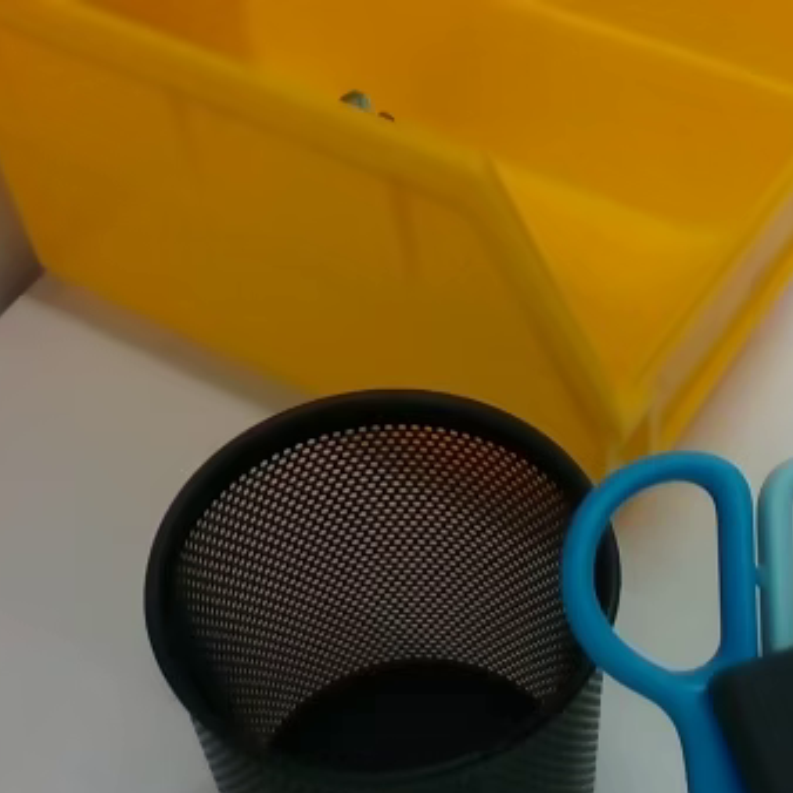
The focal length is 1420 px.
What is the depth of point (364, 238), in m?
0.324
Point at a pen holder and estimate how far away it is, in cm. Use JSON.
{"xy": [369, 655], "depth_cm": 33.8}
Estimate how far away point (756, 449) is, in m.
0.387
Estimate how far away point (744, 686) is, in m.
0.194
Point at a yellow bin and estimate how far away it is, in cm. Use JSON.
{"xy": [587, 188], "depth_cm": 43.9}
